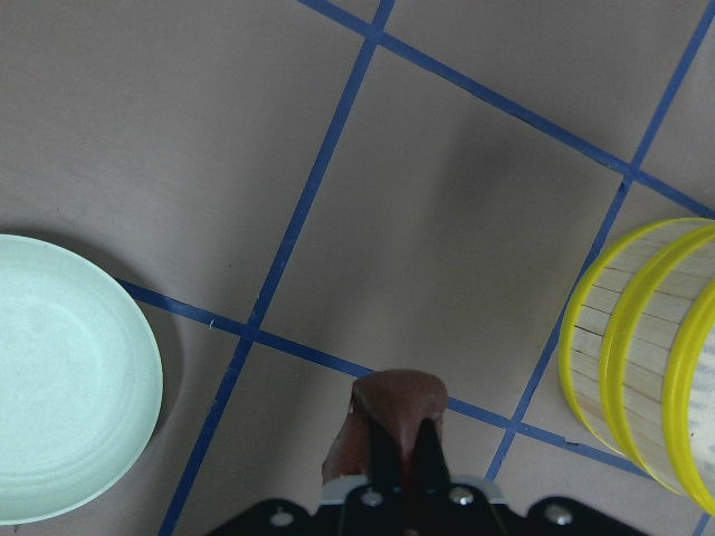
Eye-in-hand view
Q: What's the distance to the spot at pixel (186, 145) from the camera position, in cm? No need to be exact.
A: Approx. 36 cm.
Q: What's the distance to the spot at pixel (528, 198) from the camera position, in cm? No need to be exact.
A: Approx. 42 cm.
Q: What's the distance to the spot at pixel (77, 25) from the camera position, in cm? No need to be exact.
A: Approx. 34 cm.
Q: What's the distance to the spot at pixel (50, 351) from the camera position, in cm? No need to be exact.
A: Approx. 36 cm.
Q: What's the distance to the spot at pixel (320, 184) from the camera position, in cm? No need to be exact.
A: Approx. 39 cm.
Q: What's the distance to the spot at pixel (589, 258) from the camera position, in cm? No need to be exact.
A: Approx. 44 cm.
